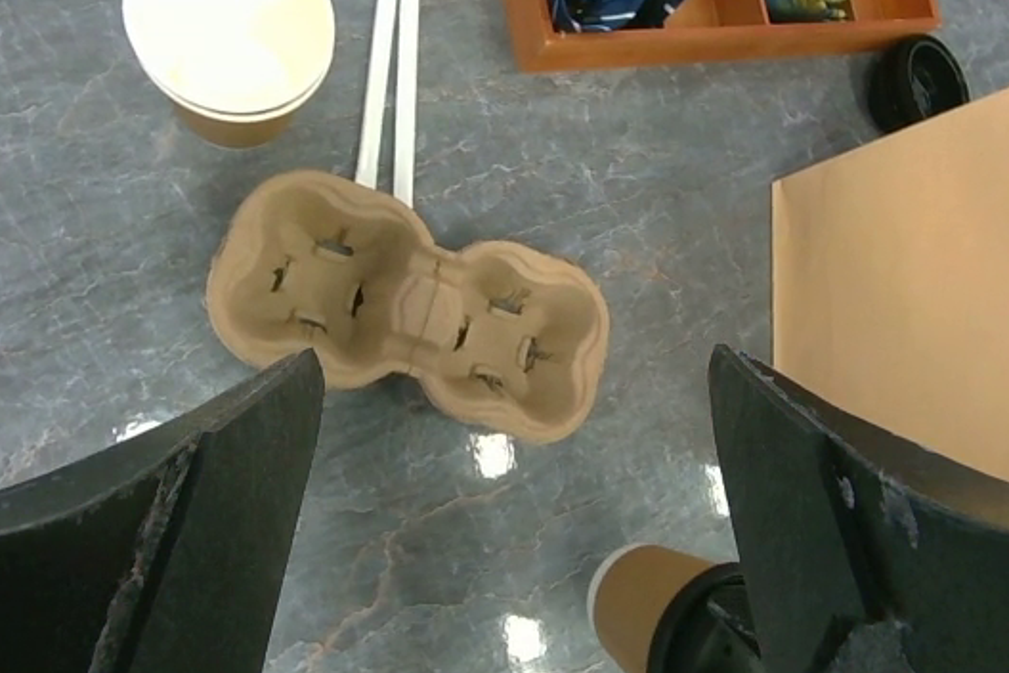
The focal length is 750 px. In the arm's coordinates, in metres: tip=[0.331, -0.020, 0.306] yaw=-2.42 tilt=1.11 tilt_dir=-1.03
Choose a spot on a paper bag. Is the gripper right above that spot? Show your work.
Paper bag: at (950, 251)
Spot straight below the gripper: (343, 401)
Offset right in the picture ≈ 0.304 m
Offset up in the picture ≈ 0.079 m
Picture right, in the arm's axes = (cos(yaw), sin(yaw)) = (cos(-2.42), sin(-2.42)) = (-0.751, -0.661)
Picture up, in the arm's axes = (-sin(yaw), cos(yaw)) = (0.661, -0.751)
Move = offset right × picture right + offset up × picture up = 0.304 × (-0.751, -0.661) + 0.079 × (0.661, -0.751) = (-0.176, -0.260) m
Goal = tip + move = (0.331, -0.020) + (-0.176, -0.260) = (0.155, -0.280) m
Length of the move = √((-0.176)² + (-0.260)²) = 0.314 m
Lined up (within 0.02 m)? 0.314 ≥ 0.02, so no
